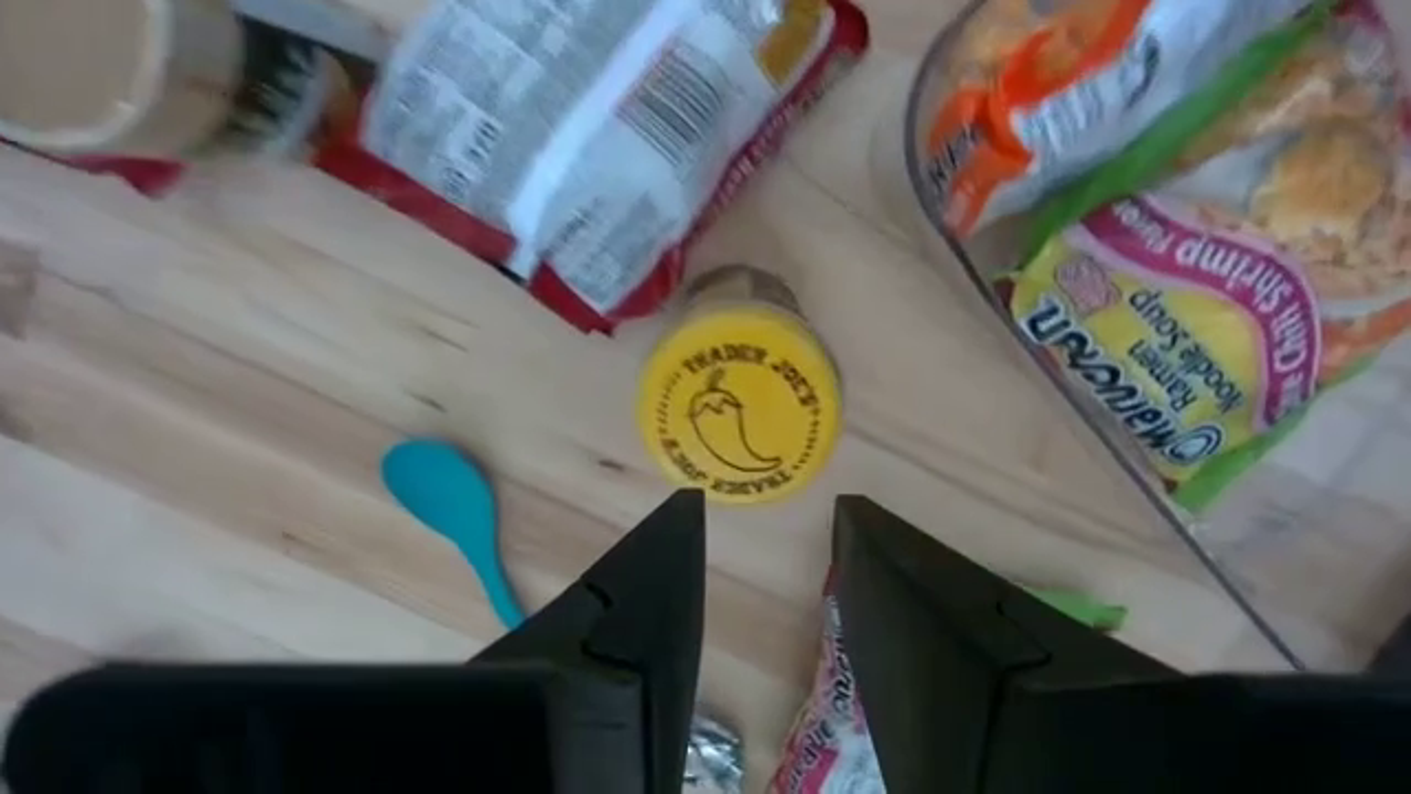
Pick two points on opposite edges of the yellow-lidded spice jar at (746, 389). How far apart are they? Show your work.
True size ≈ 4.5 cm
Edge pixels: (661, 346), (836, 434)
Apparent size = √((836 − 661)² + (434 − 346)²) = 196 px
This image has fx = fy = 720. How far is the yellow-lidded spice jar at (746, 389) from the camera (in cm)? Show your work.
Depth = focal length × true size ÷ apparent size = 720 × 4.5 ÷ 196 = 16.5 cm
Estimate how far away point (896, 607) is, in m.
0.077
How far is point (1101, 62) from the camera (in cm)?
13.7
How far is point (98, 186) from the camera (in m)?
0.267
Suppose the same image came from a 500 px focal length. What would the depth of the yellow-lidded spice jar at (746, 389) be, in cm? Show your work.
Depth = focal length × true size ÷ apparent size = 500 × 4.5 ÷ 196 = 11.5 cm
